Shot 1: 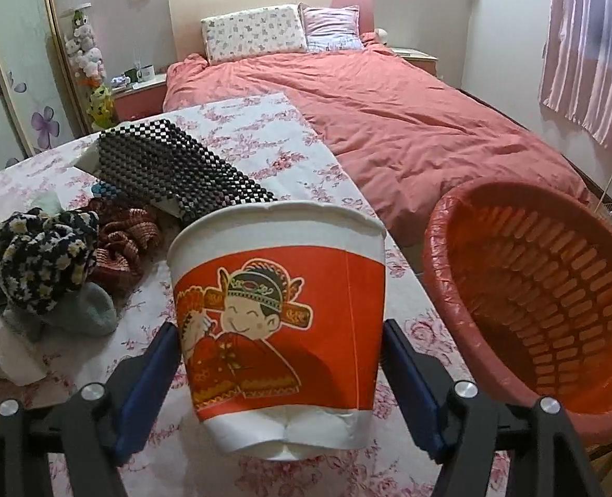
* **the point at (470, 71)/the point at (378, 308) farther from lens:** the point at (470, 71)
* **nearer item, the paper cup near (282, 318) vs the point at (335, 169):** the paper cup near (282, 318)
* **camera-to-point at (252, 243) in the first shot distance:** 10.1 cm
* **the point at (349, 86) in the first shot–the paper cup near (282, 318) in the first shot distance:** 145.0 cm
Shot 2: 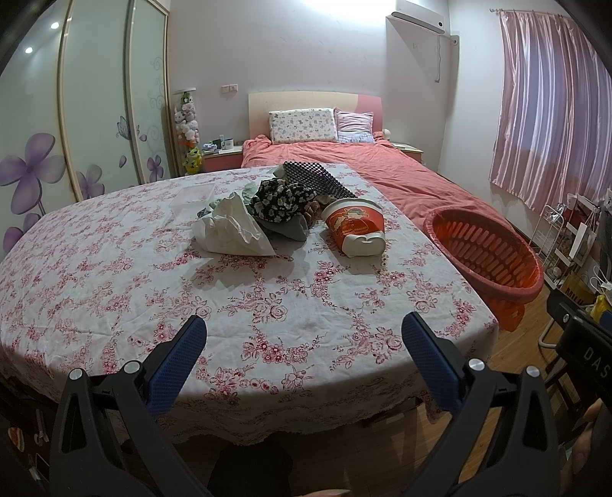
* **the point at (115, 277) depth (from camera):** 24.1 cm
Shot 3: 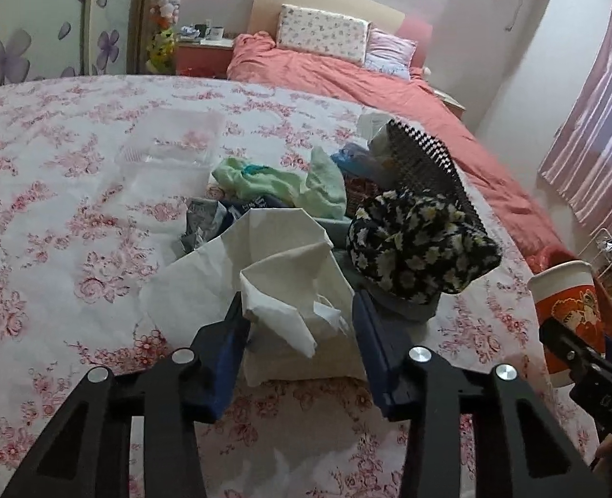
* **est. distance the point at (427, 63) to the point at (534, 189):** 151.4 cm
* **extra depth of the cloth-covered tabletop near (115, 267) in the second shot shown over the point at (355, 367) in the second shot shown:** 8.6 cm
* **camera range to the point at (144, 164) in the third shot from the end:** 21.5 cm
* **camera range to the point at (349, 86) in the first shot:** 131.1 cm
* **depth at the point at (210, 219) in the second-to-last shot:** 25.2 cm
